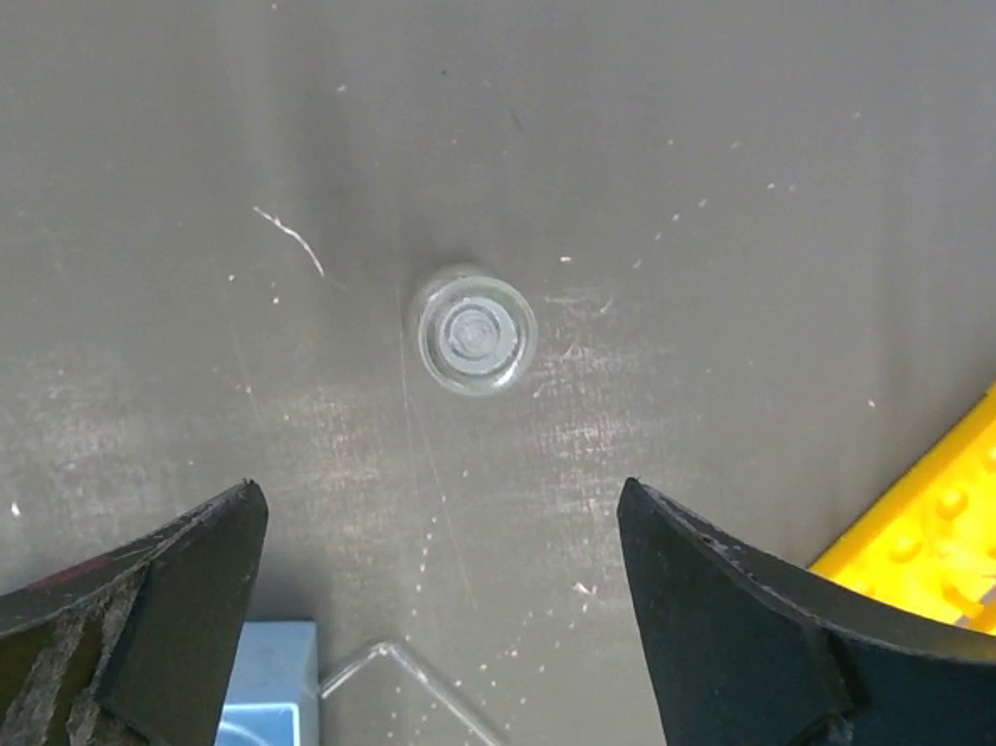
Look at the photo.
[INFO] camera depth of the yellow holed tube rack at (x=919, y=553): 33 cm
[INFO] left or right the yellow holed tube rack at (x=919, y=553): right
